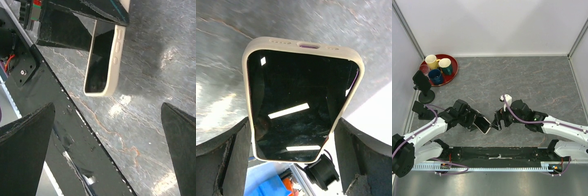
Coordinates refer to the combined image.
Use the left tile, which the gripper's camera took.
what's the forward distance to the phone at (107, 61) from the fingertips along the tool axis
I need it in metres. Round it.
That'd be 0.06 m.

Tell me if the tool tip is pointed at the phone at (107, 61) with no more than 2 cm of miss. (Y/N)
Y

